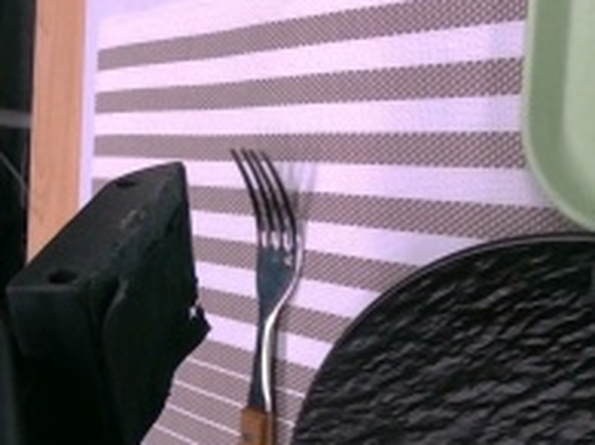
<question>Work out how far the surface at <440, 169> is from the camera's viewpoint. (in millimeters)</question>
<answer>219 mm.</answer>
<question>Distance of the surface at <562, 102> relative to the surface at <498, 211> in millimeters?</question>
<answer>39 mm.</answer>
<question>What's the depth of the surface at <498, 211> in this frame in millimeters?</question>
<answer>204 mm.</answer>
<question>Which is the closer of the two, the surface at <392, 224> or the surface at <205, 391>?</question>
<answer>The surface at <392, 224>.</answer>
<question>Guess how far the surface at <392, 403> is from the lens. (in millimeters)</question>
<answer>212 mm.</answer>
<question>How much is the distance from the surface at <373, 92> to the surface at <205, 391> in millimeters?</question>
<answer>154 mm.</answer>
